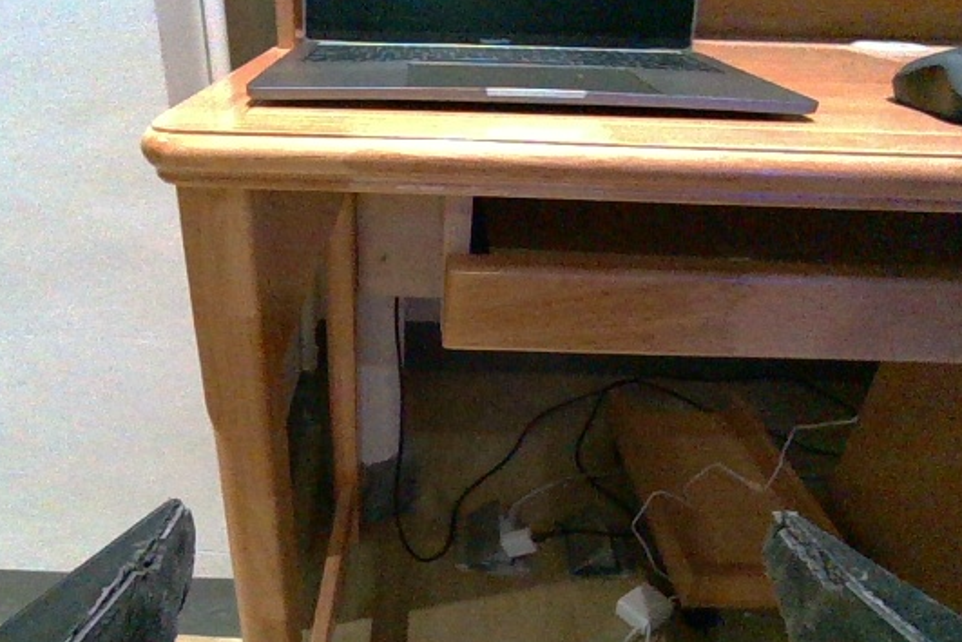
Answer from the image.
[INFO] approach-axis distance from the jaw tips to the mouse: 33.4 centimeters
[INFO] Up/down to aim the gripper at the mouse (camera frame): Up
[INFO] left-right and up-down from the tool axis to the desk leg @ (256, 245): 9.0 centimeters to the left / 5.7 centimeters down
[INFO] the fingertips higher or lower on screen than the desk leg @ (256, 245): Lower
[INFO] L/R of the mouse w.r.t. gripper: Right
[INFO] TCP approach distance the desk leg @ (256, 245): 28.3 centimeters
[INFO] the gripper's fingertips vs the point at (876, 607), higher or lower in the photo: Higher
